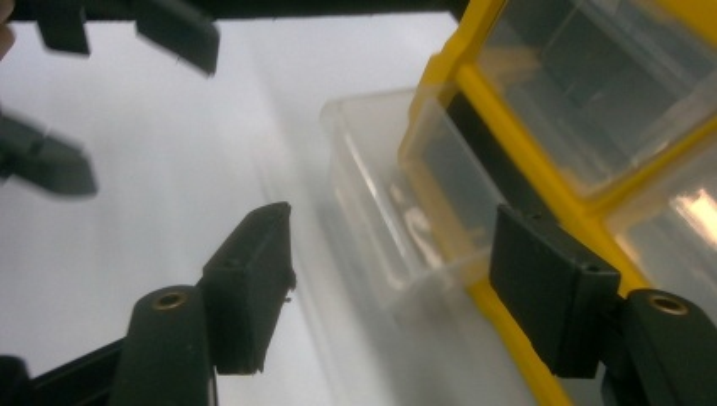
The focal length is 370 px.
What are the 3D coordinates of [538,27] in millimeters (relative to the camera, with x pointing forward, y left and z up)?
(206, -102, 99)

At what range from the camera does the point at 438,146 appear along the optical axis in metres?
0.255

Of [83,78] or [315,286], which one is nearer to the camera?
[315,286]

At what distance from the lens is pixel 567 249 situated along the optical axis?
75 mm

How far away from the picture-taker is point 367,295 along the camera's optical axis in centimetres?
26.9

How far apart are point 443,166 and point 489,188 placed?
0.151ft

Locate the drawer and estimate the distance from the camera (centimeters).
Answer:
(381, 210), 18.6 centimeters

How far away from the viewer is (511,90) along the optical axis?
22.6cm

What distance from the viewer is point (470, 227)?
24.1 cm

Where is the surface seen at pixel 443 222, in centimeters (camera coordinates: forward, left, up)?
(27.5, -6.4, -1.5)

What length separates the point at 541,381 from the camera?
0.235m

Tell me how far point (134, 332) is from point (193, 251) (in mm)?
221

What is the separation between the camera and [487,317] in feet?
0.910

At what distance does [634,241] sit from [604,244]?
0.042 feet

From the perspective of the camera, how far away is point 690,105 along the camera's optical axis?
5.93 inches

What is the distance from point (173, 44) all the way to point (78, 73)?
0.777ft

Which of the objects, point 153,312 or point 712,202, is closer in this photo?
point 153,312

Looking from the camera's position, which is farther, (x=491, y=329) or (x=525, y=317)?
(x=491, y=329)
